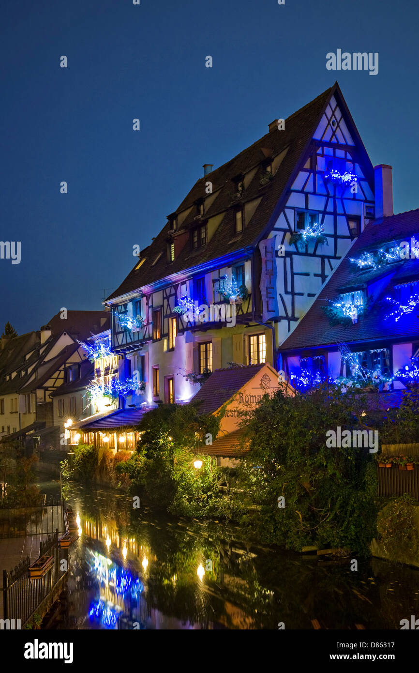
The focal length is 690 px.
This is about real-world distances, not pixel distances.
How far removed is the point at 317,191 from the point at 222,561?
17.4m

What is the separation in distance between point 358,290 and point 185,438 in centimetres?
826

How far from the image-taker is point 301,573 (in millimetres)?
14234

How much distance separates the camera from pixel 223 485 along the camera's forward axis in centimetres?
2205

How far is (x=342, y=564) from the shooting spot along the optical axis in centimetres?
1497

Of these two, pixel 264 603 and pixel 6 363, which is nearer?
pixel 264 603

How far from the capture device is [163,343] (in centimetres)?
3506

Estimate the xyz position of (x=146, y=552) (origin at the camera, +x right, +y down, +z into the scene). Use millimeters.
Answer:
(-1545, 5326, 17078)

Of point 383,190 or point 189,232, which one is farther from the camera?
point 189,232

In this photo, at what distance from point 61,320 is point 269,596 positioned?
183 feet

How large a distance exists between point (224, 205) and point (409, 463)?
795 inches

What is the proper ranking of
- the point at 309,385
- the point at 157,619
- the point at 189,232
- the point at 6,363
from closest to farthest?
the point at 157,619 → the point at 309,385 → the point at 189,232 → the point at 6,363

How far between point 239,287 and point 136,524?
10.7 metres

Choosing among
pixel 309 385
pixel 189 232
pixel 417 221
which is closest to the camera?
pixel 309 385

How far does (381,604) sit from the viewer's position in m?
11.6

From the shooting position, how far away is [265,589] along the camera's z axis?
1299 centimetres

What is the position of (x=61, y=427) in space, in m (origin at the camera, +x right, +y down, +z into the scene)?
(-11.22, 6.92, 52.56)

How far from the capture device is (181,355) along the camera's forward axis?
1305 inches

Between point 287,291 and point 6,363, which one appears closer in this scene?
point 287,291

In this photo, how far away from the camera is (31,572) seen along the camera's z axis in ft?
36.8

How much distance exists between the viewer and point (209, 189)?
36.0 metres
